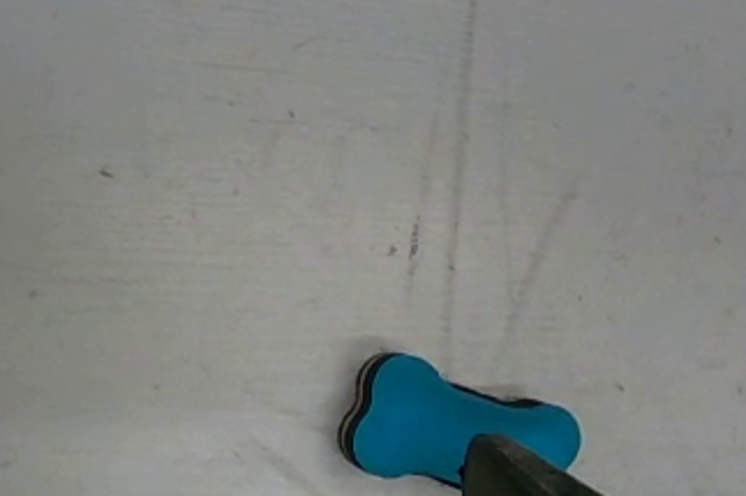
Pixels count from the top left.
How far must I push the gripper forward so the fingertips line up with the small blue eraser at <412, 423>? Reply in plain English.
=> The fingertips would come level with the small blue eraser at <412, 423> after a forward move of 0.078m.
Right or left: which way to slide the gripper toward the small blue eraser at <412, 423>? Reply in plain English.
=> Relative to my fingers, the small blue eraser at <412, 423> is on my right.
